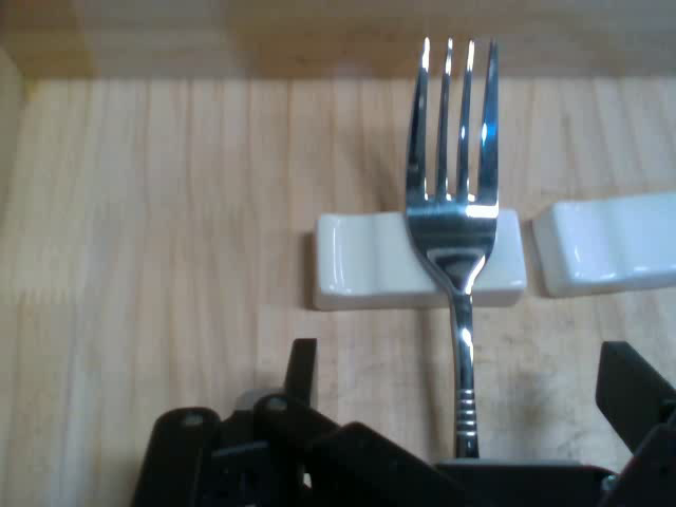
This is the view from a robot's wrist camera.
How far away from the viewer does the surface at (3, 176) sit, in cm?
24.7 cm
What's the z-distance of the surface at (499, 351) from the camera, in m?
0.231 m
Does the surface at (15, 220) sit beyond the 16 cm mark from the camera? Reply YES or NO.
YES
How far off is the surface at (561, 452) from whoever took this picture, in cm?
21.9 cm
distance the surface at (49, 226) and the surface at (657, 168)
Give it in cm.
24.0 cm
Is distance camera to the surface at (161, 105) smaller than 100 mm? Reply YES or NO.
NO
